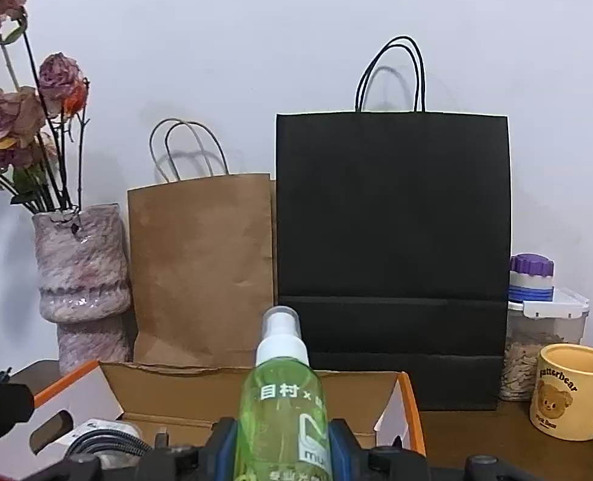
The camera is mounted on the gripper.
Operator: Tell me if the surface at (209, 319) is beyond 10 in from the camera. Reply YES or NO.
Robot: YES
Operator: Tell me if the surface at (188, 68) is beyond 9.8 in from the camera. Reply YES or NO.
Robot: YES
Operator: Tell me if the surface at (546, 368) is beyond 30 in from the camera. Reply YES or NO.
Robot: NO
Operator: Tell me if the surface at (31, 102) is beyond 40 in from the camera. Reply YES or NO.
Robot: NO
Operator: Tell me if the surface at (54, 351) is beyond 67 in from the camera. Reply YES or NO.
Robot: NO
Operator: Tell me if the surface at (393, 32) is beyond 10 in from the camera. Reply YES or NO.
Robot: YES
